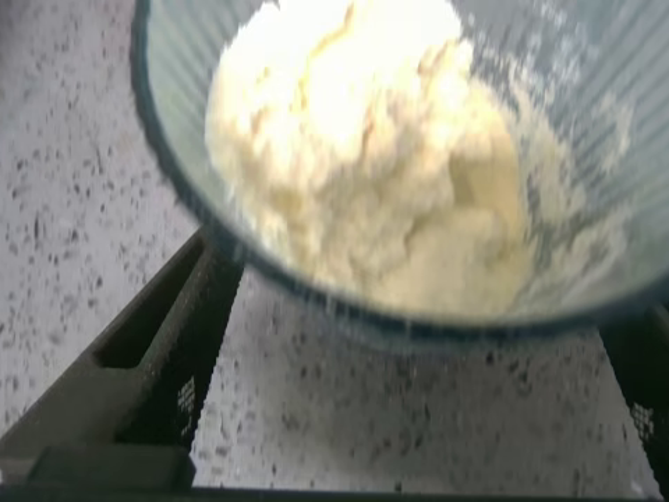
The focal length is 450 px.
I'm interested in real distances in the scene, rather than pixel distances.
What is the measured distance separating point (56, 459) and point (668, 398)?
0.10 m

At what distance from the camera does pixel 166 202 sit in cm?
17.4

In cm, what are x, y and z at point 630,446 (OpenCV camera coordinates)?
(9.4, 6.3, 13.5)

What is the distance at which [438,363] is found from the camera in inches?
5.82

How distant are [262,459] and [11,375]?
9.0cm

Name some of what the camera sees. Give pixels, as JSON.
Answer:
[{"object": "cup", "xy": [655, 154]}]

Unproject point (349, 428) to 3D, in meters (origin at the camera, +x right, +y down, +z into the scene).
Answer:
(0.005, 0.057, 0.145)

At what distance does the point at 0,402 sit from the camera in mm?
157

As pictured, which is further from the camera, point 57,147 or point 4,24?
point 4,24

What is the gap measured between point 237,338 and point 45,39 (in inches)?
6.11

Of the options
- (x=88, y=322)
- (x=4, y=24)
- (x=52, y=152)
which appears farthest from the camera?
(x=4, y=24)

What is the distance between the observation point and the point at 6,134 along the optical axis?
189 millimetres

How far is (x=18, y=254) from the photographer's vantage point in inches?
6.80

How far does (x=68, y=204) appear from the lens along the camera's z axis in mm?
177

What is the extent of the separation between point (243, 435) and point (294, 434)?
1.7 centimetres

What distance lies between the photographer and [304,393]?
0.489ft

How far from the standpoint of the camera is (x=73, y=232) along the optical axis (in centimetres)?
17.3

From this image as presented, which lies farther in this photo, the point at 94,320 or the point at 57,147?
the point at 57,147
